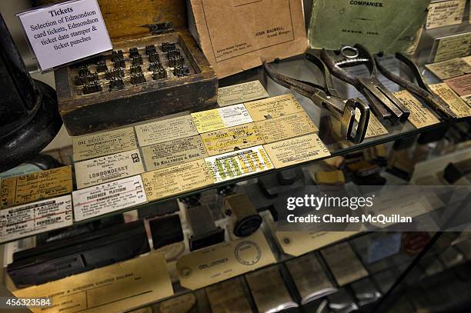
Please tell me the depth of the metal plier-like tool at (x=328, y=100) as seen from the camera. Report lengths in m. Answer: ~0.470 metres
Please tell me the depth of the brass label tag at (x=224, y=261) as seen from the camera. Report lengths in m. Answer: ~0.554 metres
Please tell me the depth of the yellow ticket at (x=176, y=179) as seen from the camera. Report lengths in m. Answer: ~0.427 metres
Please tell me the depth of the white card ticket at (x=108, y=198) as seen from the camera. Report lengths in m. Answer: ~0.414 metres
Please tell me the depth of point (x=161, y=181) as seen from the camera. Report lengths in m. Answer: ~0.425 metres
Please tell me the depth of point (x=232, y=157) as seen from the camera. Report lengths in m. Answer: ~0.443 metres
